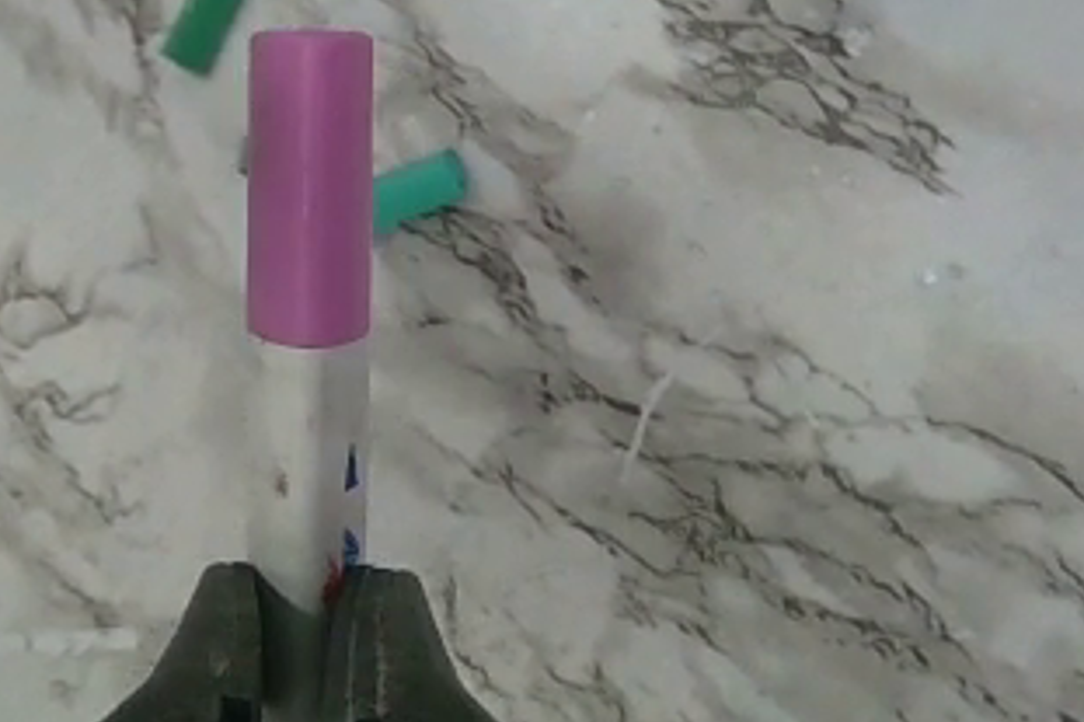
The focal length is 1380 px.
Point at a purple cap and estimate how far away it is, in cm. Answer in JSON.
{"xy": [308, 74], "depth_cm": 12.9}
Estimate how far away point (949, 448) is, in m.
0.27
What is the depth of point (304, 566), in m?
0.14
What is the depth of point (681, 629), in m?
0.29
